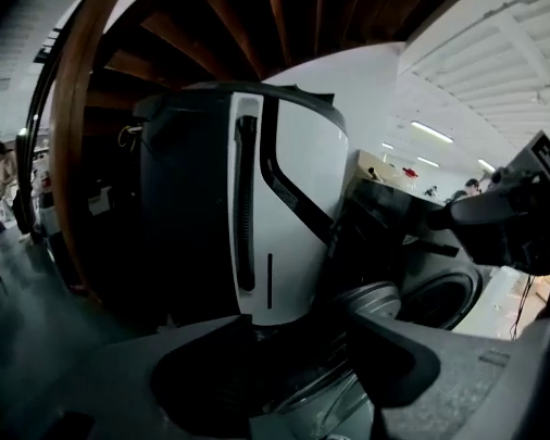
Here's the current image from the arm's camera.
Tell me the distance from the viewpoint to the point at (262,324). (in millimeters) Somewhere near 600 millimeters.
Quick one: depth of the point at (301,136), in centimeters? Approximately 40.2 centimeters.
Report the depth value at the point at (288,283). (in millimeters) Looks like 546 millimeters.
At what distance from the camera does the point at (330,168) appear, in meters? The point at (330,168) sits about 0.459 meters away.
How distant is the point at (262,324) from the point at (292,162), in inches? It comes to 24.1 inches.
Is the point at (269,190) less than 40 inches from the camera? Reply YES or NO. YES
